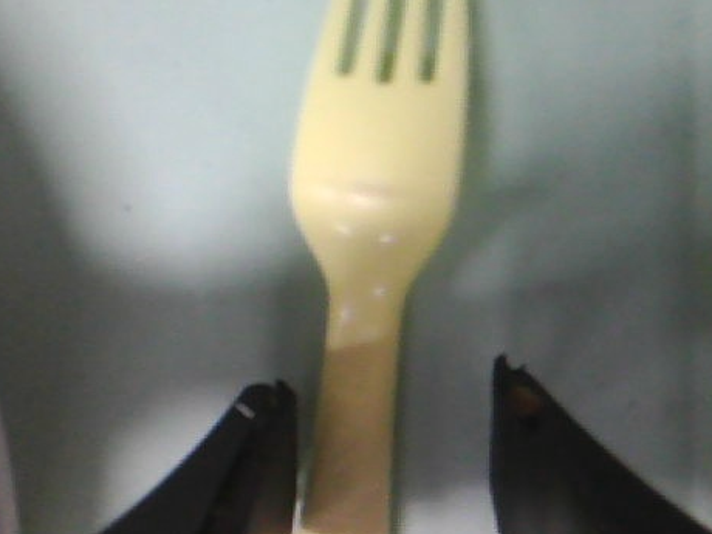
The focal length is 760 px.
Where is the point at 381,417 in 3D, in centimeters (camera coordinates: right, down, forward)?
(0.4, 2.4, 12.4)

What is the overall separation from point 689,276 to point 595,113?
31 millimetres

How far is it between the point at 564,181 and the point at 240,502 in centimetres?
7.1

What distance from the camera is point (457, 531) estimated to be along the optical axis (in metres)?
0.14

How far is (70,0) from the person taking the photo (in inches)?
4.70

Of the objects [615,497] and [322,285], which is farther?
[322,285]

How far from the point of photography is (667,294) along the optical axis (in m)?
0.13

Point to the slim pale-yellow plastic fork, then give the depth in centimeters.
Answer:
[378,263], 12.0 centimeters

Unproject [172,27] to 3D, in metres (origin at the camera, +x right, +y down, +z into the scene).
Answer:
(-0.029, -0.038, 0.120)

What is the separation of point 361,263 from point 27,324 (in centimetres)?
5.8

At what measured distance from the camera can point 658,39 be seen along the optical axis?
116 millimetres

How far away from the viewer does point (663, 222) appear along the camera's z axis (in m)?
0.12

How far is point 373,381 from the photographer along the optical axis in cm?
12.2

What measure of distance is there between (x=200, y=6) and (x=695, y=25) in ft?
0.25

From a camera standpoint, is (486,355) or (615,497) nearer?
(615,497)

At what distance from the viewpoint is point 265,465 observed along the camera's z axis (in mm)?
96

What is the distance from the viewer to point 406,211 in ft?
0.39
